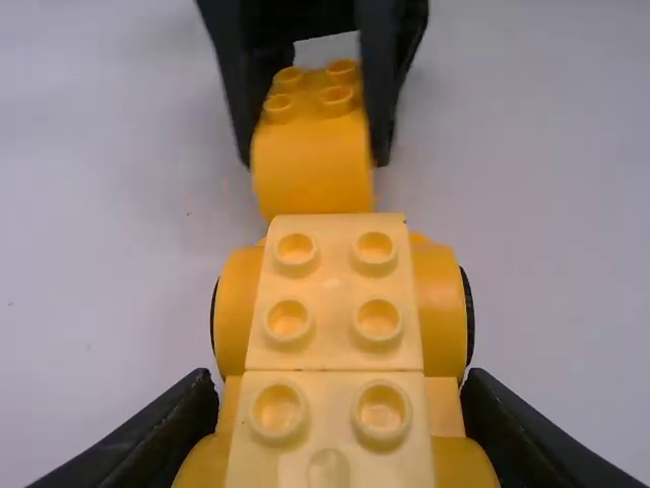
- Which way and how far, horizontally and vertically, to line the fingers up with the car seen at (x=333, y=306)? Roughly is fine. Reply in plain English.
- Needs 0 inches to the left and 1 inch up to point at the car seen at (x=333, y=306).
- my fingertips and the yellow block seen at (x=312, y=183), less than 1 inch apart? Answer yes or no.
- No
